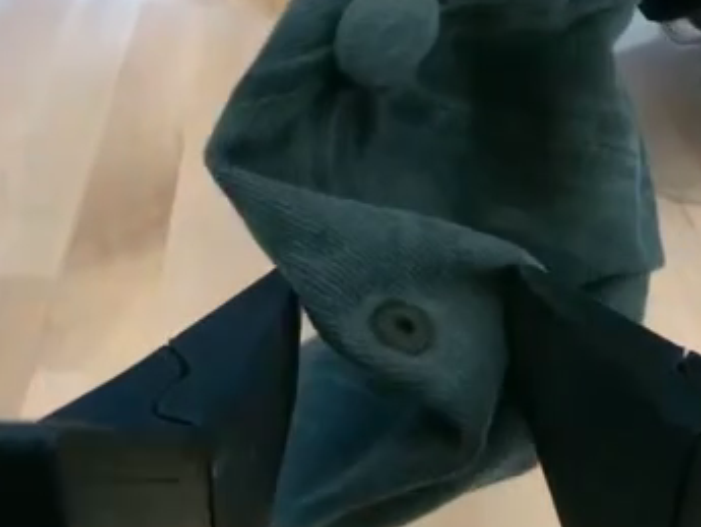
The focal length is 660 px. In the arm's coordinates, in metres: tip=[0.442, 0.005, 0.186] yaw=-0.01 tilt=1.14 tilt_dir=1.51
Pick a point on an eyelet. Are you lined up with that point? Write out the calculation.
Eyelet: pixel (399, 324)
Going straight down, the gripper lands at: (408, 296)
Error right in the picture ≈ -0.004 m
Error up in the picture ≈ -0.010 m
Picture right, in the arm's axes = (cos(yaw), sin(yaw)) = (cos(-0.01), sin(-0.01)) = (1.000, -0.010)
Picture up, in the arm's axes = (-sin(yaw), cos(yaw)) = (0.010, 1.000)
Move = error right × picture right + error up × picture up = -0.004 × (1.000, -0.010) + (-0.010) × (0.010, 1.000) = (-0.004, -0.010) m
New position = tip + move = (0.442, 0.005) + (-0.004, -0.010) = (0.438, -0.005) m
Length of the move = √((-0.004)² + (-0.010)²) = 0.011 m
Lined up (within 0.02 m)? 0.011 < 0.02, so yes
